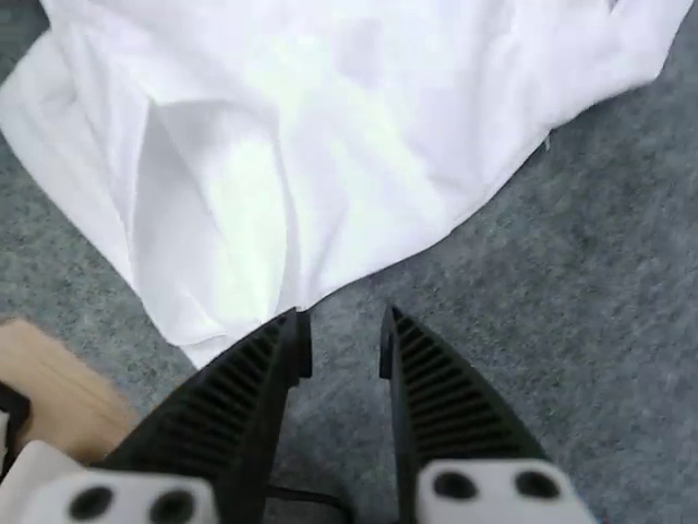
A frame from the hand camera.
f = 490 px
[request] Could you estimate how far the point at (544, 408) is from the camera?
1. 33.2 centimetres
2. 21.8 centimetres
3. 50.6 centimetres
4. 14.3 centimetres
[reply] 2
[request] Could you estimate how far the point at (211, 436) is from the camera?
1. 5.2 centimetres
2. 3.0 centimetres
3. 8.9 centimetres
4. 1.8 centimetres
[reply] 3
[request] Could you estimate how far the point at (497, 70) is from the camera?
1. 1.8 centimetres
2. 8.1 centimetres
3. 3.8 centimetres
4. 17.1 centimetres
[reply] 4
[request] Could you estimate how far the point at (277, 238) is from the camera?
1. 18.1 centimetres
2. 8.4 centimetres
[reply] 1
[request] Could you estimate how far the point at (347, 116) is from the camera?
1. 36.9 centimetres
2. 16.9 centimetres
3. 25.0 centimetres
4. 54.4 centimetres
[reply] 2
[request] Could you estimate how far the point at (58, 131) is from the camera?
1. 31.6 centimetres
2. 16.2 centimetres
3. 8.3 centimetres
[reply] 2
